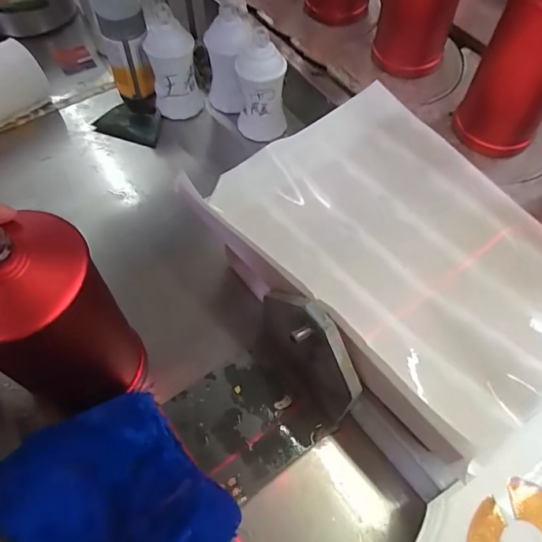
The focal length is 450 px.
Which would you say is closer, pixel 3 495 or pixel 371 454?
pixel 3 495

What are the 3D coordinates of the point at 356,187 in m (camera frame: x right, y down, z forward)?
(0.082, -0.079, 0.427)

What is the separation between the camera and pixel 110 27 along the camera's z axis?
0.519m

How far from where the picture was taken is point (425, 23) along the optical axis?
0.518 metres

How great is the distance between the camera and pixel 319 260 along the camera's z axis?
398 millimetres

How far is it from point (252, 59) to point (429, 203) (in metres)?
0.243

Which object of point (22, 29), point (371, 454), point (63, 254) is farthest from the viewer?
point (22, 29)

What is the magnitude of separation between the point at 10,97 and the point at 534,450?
2.176 ft

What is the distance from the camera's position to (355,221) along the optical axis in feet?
1.347

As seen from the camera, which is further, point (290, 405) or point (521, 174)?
point (521, 174)

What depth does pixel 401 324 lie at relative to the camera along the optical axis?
1.210 ft

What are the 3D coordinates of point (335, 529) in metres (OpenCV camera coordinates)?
(0.049, 0.195, 0.332)

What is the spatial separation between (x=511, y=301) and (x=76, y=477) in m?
0.358

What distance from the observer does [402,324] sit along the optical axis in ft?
1.211

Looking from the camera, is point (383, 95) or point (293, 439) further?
point (383, 95)

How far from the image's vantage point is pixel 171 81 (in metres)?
0.536

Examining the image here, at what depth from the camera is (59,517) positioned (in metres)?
0.299

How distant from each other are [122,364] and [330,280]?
18.7 cm

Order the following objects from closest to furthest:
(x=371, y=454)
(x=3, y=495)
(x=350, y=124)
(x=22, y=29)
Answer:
1. (x=3, y=495)
2. (x=371, y=454)
3. (x=350, y=124)
4. (x=22, y=29)

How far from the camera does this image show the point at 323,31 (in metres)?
0.629

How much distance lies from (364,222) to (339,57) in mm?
325

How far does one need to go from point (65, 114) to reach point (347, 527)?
56.2 centimetres

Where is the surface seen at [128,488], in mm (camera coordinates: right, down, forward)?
(-98, 151, 309)
